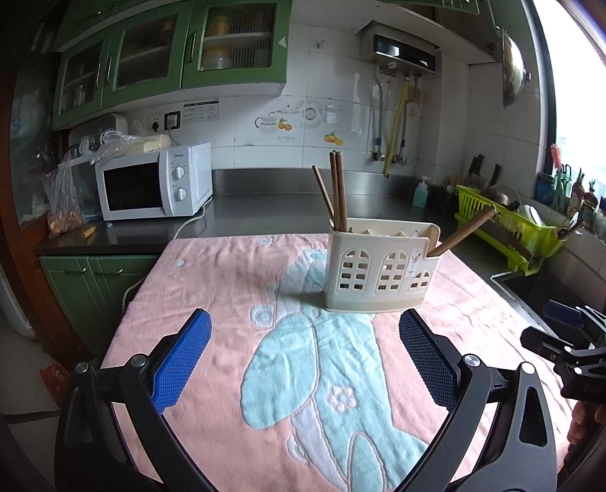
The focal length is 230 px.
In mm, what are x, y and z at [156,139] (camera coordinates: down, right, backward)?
(-420, -597, -726)

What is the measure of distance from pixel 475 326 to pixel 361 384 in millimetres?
257

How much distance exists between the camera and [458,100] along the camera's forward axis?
2.846 feet

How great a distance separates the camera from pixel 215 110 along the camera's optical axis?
2.927ft

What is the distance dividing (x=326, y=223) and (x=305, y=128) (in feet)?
1.795

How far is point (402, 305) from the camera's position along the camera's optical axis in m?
0.378

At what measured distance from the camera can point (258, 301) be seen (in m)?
0.388

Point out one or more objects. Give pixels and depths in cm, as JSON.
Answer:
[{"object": "white microwave", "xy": [151, 186], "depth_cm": 66.7}, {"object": "pink towel", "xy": [227, 302], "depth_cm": 37.6}, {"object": "cream utensil holder", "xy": [380, 265], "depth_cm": 33.5}]

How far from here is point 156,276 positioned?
0.417m

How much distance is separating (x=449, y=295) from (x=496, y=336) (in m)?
0.144

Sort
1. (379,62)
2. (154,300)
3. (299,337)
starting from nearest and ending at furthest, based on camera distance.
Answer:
(299,337)
(154,300)
(379,62)

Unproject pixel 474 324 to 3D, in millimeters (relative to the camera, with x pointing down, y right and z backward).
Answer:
(149, 315, -335)

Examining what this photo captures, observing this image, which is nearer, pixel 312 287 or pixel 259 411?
pixel 259 411

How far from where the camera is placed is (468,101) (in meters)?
0.874

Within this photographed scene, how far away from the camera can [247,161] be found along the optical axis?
3.394 feet

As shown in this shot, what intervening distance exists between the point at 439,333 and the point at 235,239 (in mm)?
517

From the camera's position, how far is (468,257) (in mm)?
613
